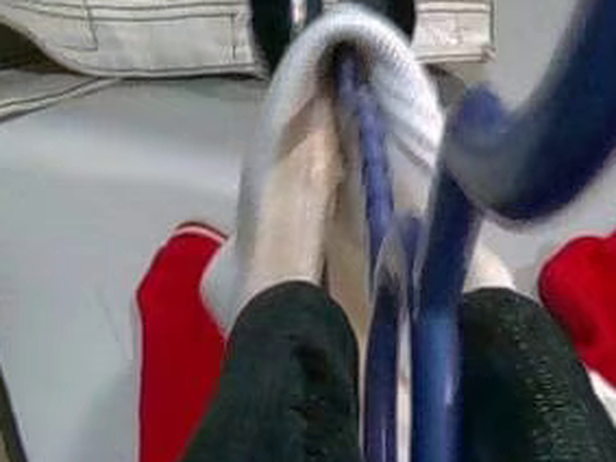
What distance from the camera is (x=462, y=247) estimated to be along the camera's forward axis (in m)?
0.072

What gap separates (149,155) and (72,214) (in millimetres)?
59

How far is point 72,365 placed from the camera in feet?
0.963

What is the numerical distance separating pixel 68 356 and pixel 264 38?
0.141 metres

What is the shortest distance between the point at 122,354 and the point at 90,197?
89 millimetres

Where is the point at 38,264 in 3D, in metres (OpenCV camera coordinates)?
(-0.099, 0.013, 0.327)

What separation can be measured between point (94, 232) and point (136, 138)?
0.074 metres

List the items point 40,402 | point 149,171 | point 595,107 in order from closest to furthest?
1. point 595,107
2. point 40,402
3. point 149,171

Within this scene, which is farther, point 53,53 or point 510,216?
point 53,53

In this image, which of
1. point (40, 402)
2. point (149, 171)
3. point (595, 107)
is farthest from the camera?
point (149, 171)

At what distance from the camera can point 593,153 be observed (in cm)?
5.3

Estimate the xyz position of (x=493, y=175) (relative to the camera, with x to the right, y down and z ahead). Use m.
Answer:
(0.012, -0.004, 0.057)

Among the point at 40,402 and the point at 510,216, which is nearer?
the point at 510,216

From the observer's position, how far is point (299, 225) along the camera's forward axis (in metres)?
0.144

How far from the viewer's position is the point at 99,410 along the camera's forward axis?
0.924ft

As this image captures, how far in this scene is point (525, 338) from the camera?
7.5cm

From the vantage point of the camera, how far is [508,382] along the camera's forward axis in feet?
0.231

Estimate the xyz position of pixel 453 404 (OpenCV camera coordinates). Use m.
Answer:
(0.012, 0.014, 0.073)

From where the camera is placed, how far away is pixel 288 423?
0.216ft

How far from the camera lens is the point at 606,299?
0.403 meters
